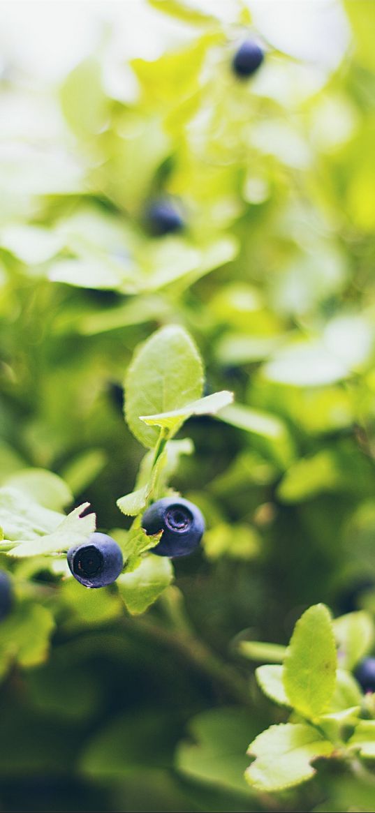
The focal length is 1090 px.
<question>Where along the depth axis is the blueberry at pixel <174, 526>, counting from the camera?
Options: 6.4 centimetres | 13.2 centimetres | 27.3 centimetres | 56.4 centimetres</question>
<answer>13.2 centimetres</answer>
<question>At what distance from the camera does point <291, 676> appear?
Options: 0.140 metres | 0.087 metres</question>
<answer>0.140 metres</answer>
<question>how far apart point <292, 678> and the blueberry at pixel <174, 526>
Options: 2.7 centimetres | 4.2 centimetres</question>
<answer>2.7 centimetres</answer>
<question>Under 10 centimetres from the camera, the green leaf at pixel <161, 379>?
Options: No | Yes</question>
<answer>No</answer>
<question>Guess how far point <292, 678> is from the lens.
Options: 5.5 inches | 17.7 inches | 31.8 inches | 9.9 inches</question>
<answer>5.5 inches</answer>
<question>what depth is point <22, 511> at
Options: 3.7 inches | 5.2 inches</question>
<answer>5.2 inches</answer>
